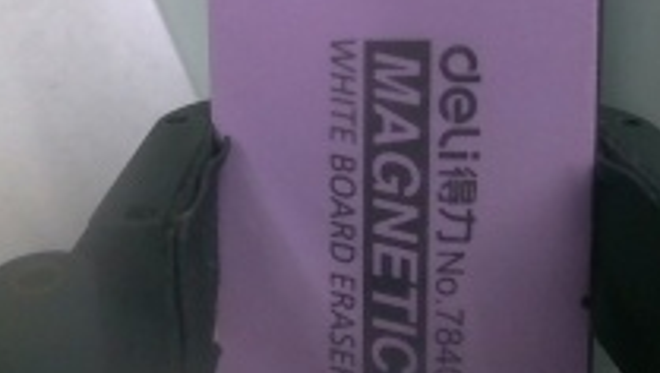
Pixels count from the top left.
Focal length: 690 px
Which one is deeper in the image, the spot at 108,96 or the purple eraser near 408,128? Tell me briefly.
The spot at 108,96.

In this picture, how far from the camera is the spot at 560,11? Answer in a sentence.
It's roughly 0.081 m from the lens.

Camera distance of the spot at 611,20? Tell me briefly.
Approximately 0.101 m.

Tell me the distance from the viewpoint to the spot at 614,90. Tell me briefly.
About 0.090 m from the camera.

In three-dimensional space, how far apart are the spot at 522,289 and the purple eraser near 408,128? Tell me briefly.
Somewhere around 0.025 m.

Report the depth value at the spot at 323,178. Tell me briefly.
Approximately 0.090 m.

